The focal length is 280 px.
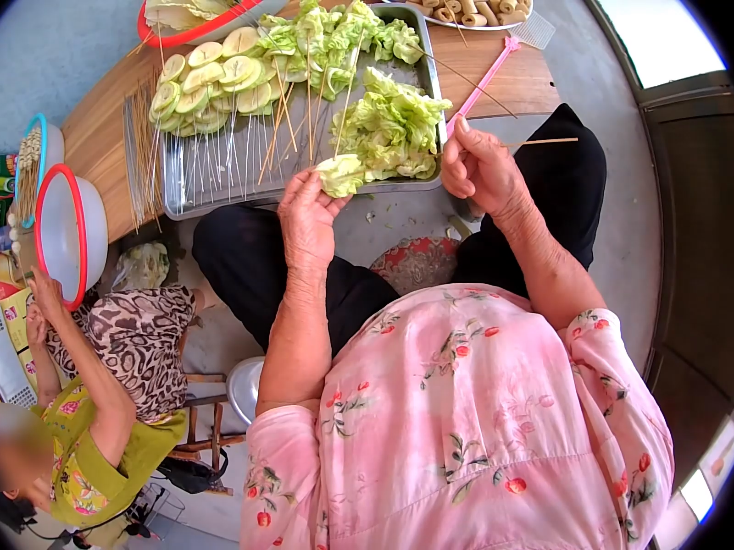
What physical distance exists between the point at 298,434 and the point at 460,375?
0.156 m

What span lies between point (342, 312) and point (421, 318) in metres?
0.118

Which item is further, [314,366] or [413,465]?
[314,366]

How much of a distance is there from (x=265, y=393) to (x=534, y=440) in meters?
0.293

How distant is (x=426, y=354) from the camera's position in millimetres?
263

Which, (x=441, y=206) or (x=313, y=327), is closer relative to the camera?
(x=313, y=327)

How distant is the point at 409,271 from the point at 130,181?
24.43 inches

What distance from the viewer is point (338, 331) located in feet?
1.208

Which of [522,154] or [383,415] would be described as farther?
[522,154]

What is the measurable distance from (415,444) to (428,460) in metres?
0.017

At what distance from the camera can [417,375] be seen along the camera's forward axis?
9.52 inches

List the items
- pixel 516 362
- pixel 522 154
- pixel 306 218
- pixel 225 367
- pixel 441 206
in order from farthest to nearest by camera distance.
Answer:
pixel 225 367, pixel 441 206, pixel 522 154, pixel 306 218, pixel 516 362

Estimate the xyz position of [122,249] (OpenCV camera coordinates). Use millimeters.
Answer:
(-920, -98, 766)

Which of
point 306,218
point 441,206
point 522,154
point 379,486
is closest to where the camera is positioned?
point 379,486

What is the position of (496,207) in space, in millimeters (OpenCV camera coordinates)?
(149, -77, 293)

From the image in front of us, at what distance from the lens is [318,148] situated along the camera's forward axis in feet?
1.406

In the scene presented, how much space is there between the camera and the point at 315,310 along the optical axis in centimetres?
32.9

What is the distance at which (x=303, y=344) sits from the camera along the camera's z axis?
1.034ft

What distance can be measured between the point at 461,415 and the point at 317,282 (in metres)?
0.218

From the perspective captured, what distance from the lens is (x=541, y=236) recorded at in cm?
27.2

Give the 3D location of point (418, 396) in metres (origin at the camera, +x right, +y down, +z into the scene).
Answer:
(0.045, 0.103, 0.222)

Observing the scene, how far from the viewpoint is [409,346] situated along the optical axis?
273mm

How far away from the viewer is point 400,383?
237 millimetres
